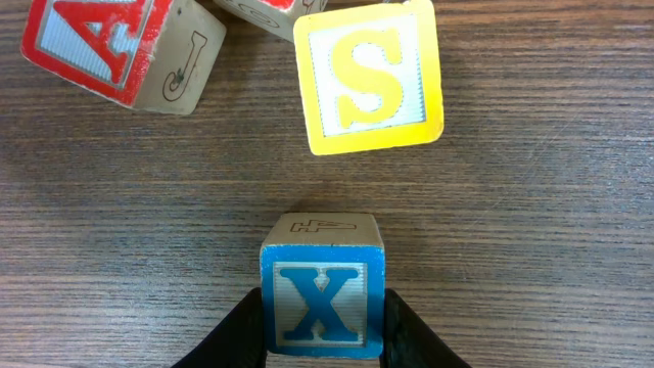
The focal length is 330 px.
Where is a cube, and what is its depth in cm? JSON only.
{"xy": [323, 264], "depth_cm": 8.0}
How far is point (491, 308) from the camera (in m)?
0.108
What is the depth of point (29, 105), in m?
0.108
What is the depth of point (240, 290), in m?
0.114
